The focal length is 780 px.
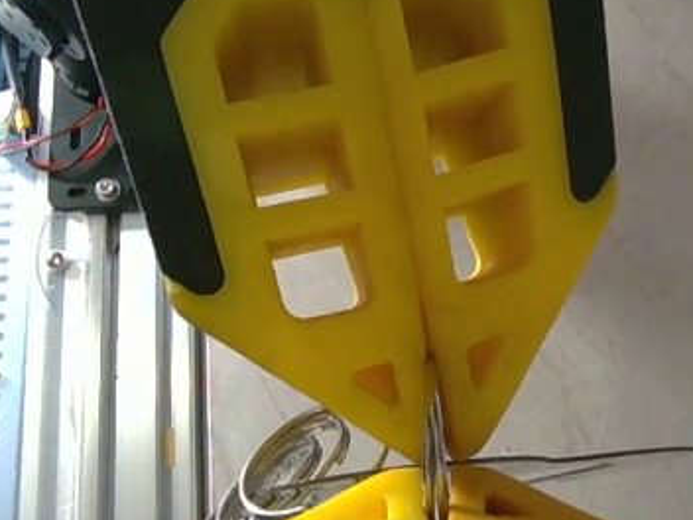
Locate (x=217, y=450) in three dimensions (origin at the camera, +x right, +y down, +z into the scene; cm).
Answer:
(-6.8, 10.2, 43.2)

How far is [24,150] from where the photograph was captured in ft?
1.554

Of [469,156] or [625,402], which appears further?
[625,402]

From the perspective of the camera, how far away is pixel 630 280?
18.11 inches

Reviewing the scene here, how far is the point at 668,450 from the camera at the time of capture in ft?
1.419

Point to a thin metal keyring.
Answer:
(436, 440)

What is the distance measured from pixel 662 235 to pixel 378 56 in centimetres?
43.7

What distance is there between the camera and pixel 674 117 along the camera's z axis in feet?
1.613

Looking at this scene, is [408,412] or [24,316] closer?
[408,412]

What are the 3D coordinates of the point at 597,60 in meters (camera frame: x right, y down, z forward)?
(0.027, -0.022, 0.081)

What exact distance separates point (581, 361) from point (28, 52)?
0.389m

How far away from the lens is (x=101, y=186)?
18.24 inches

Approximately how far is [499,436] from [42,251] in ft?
0.924

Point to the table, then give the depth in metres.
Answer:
(672,302), 0.456 metres

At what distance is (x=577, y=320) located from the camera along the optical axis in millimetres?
453

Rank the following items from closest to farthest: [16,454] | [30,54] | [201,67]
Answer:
1. [201,67]
2. [16,454]
3. [30,54]

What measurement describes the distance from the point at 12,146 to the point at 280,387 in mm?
211

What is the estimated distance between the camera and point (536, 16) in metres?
0.078

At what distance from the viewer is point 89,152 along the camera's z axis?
1.538 ft
